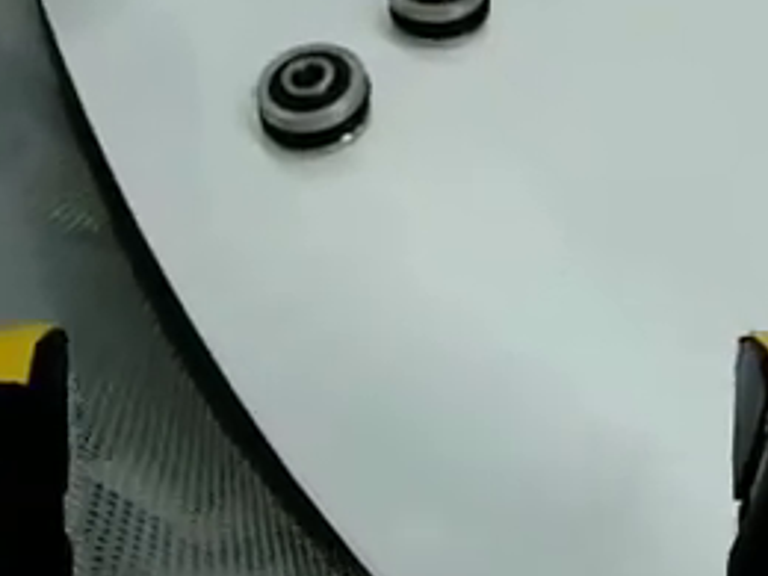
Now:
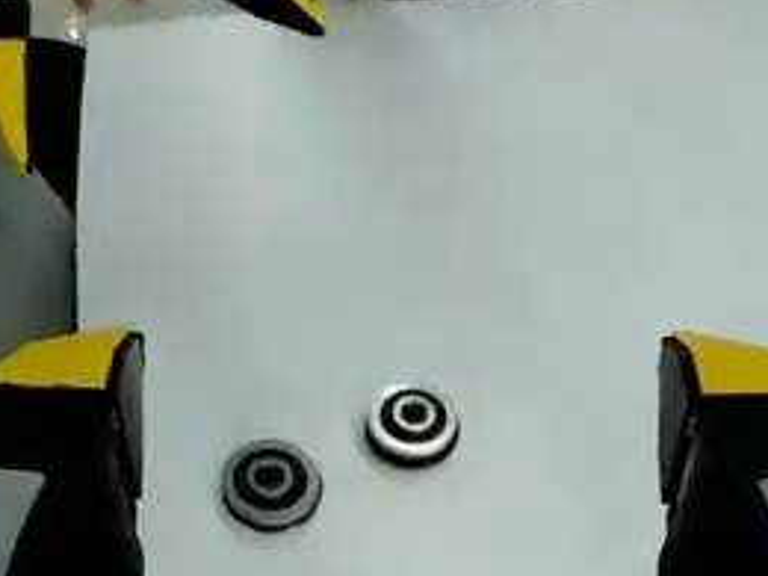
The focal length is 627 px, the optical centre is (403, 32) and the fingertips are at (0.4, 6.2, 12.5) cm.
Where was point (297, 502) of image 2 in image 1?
[343, 95]
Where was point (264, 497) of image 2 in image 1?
[307, 98]
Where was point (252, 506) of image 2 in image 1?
[295, 113]
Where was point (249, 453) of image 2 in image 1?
[280, 63]
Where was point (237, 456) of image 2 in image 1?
[268, 72]
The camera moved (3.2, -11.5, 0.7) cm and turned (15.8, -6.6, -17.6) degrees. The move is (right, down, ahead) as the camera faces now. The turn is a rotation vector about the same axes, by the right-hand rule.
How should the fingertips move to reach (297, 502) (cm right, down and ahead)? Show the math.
In image 1: (343, 95)
Lens distortion: too large to triangulate
Depth by eye ~ 20.0 cm
Right of the camera ~ -4.3 cm
Down from the camera ~ 19.1 cm
Offset = (right, down, depth) - fingertips = (-4.3, 19.1, 20.0) - (0.4, 6.2, 12.5) = (-4.7, 12.9, 7.5) cm
Between the fingers? no
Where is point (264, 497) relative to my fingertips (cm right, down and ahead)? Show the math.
In image 1: (307, 98)
Lens distortion: too large to triangulate
Depth by eye ~ 19.9 cm
Right of the camera ~ -5.7 cm
Down from the camera ~ 18.9 cm
Offset = (right, down, depth) - fingertips = (-5.7, 18.9, 19.9) - (0.4, 6.2, 12.5) = (-6.1, 12.7, 7.4) cm
Between the fingers? no
